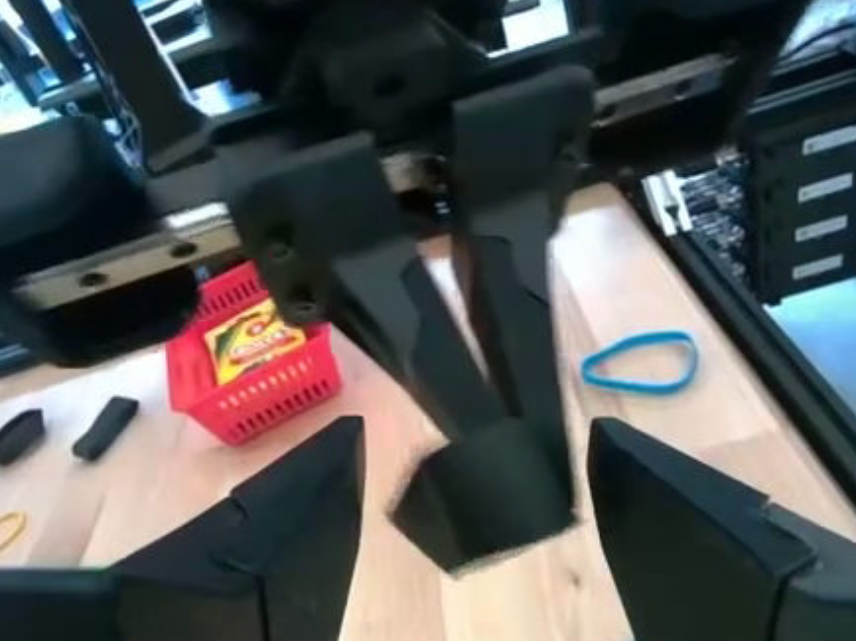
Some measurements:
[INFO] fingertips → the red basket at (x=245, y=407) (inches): 13.5
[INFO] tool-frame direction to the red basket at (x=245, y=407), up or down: down
